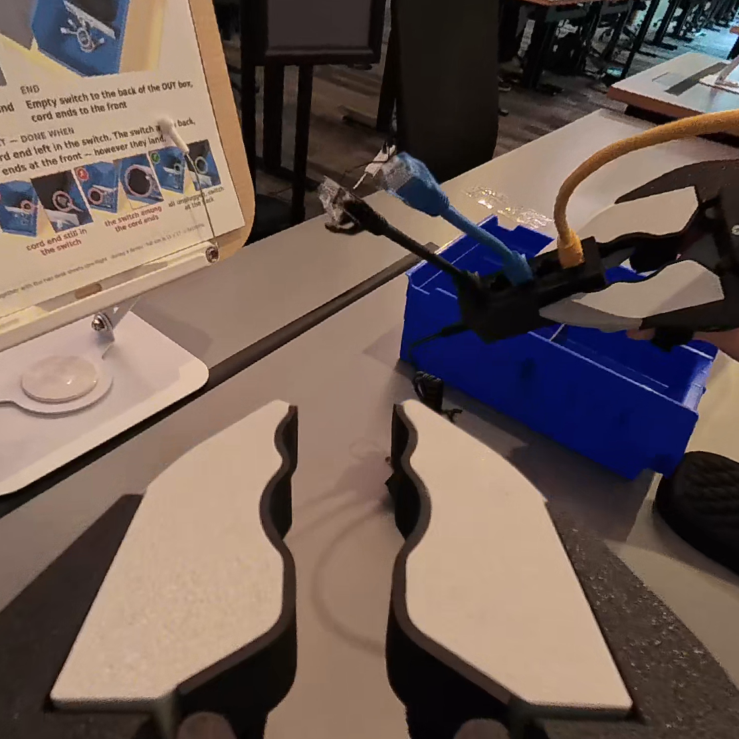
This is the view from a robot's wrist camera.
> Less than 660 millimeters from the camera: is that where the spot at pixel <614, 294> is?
Yes
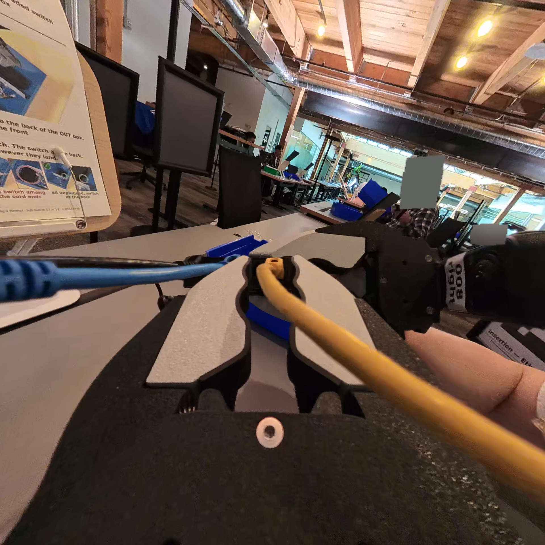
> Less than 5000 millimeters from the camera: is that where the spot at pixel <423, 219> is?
Yes
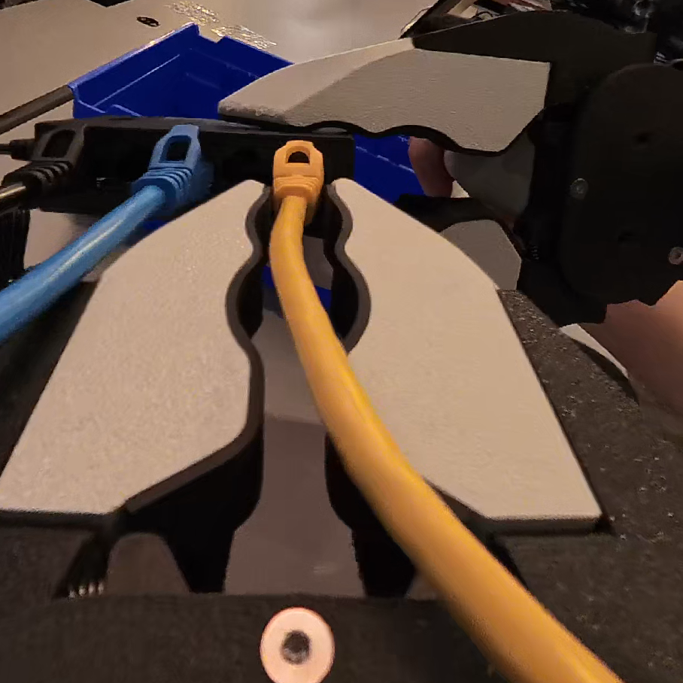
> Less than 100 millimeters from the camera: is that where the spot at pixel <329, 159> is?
No
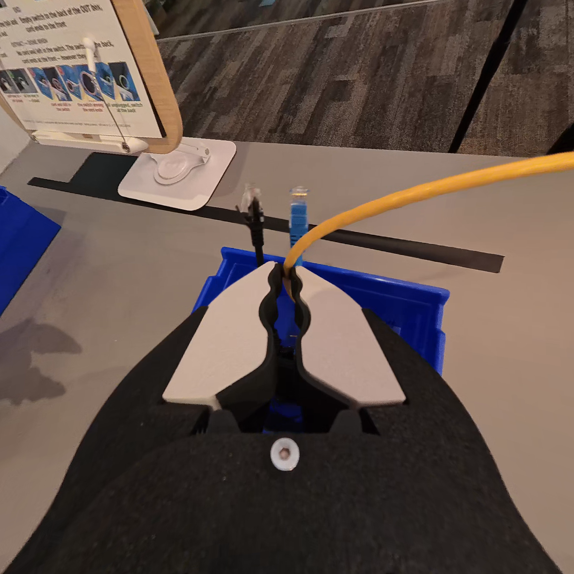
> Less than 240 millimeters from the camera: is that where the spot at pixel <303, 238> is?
Yes
